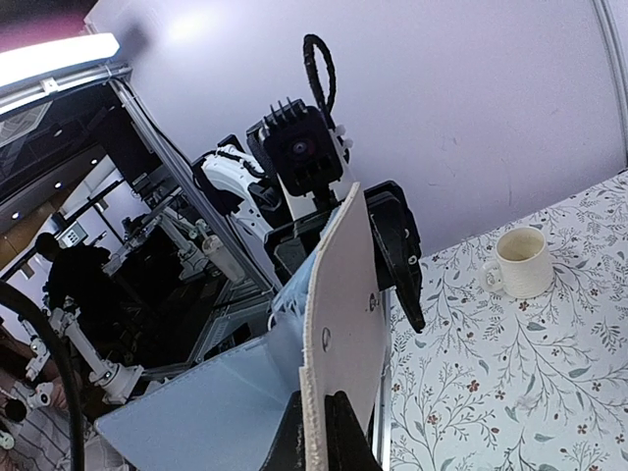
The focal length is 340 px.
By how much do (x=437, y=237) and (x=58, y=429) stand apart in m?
1.17

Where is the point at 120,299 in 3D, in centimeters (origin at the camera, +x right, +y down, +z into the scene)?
(-197.5, 66.8, 295.2)

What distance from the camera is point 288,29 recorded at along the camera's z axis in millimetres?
572

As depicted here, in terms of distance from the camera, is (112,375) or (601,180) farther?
(112,375)

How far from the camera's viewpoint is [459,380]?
0.44 metres

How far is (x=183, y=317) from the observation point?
309.4cm

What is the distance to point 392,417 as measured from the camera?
0.45 metres

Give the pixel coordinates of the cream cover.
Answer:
(343, 324)

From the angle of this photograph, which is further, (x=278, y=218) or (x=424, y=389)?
(x=424, y=389)

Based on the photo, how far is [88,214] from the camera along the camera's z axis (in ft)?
10.71

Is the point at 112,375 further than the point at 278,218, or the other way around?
the point at 112,375

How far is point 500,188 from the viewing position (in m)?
0.68

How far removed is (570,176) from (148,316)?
12.307 feet

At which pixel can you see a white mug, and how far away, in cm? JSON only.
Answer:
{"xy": [520, 263], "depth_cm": 44.5}

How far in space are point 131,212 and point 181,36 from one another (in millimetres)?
3655

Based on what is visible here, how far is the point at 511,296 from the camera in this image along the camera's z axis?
1.650 ft

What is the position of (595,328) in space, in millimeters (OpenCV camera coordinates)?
(411, 138, 357)

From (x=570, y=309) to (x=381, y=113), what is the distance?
505mm

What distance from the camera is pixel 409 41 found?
0.55 metres
